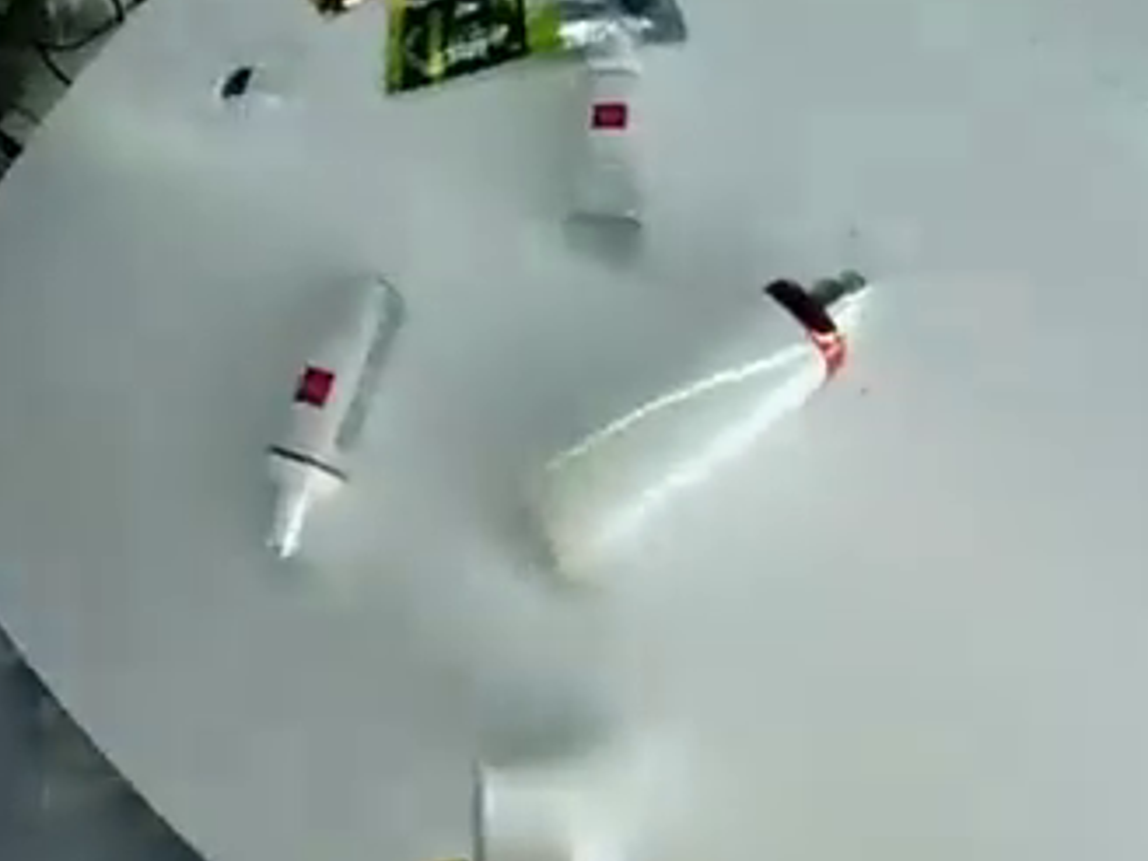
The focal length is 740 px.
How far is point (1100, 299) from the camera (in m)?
0.24
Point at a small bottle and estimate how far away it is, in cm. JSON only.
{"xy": [334, 393], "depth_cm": 28.0}
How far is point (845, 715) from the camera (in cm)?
24.6
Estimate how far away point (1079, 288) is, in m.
0.25
